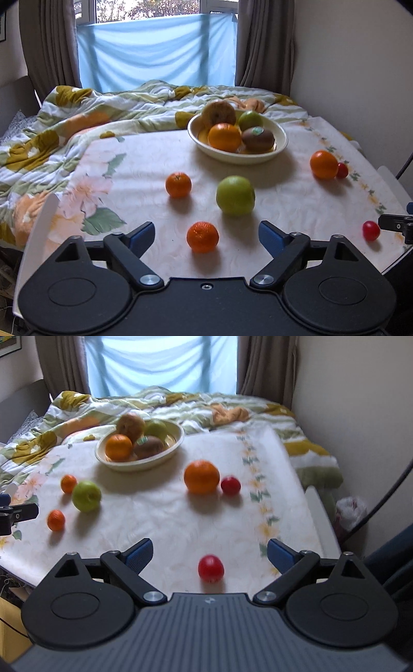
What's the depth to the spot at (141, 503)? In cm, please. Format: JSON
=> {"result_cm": 29.1}
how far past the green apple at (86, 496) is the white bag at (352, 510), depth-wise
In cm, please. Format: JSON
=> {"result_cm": 35.9}
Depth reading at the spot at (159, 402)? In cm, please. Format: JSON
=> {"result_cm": 107.7}
